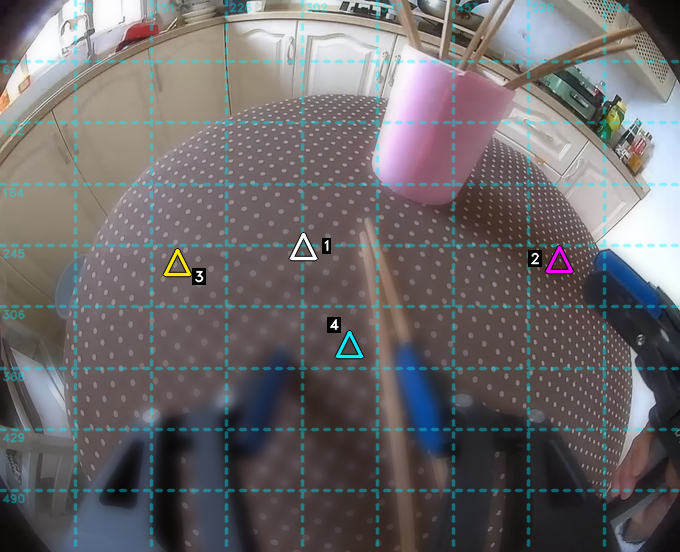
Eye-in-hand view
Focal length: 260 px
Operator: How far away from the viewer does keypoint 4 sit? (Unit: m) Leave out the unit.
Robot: 0.139
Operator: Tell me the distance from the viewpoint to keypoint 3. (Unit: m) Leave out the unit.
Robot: 0.144
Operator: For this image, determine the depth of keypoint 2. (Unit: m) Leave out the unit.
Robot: 0.206
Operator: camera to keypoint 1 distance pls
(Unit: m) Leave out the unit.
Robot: 0.162
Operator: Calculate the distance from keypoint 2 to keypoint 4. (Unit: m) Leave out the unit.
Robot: 0.244
